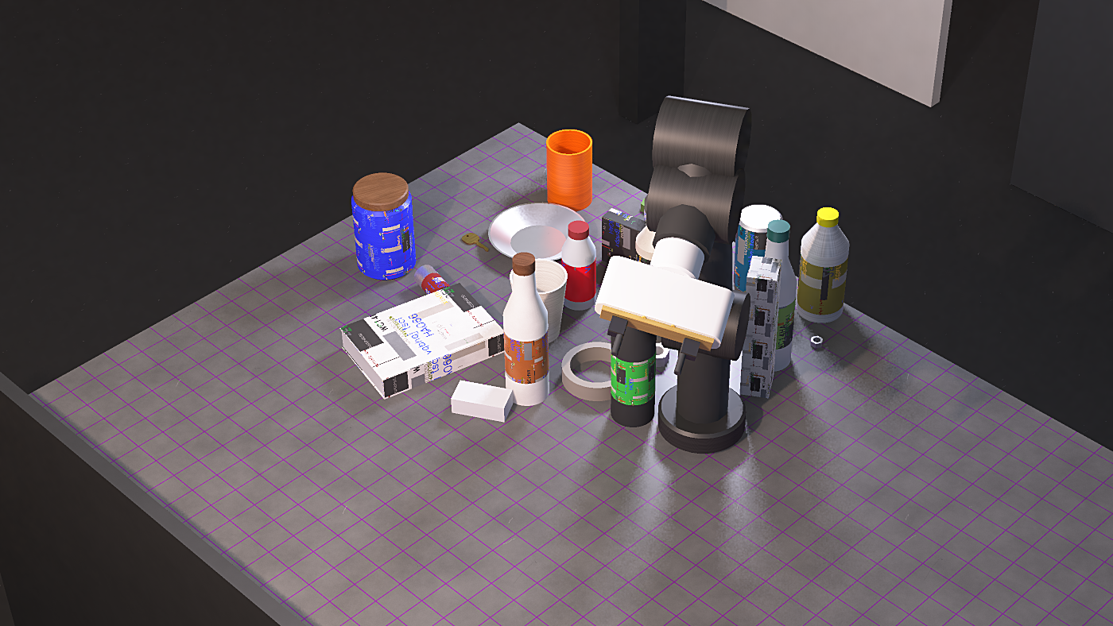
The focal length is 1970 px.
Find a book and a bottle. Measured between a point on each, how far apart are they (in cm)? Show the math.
Book: pixel (422, 340), depth ≈ 276.2 cm
Bottle: pixel (634, 379), depth ≈ 261.5 cm
Gap across the image ≈ 29.5 cm
Depth gap = 276.2 - 261.5 = 14.7 cm
Distance = sqrt(gap across the image^2 + depth gap^2) = sqrt(29.5^2 + 14.7^2) = 33.0 cm
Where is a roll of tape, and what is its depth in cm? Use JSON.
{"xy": [582, 385], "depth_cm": 270.1}
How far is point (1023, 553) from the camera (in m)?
2.477
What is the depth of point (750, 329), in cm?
264.2
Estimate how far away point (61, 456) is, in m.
2.450
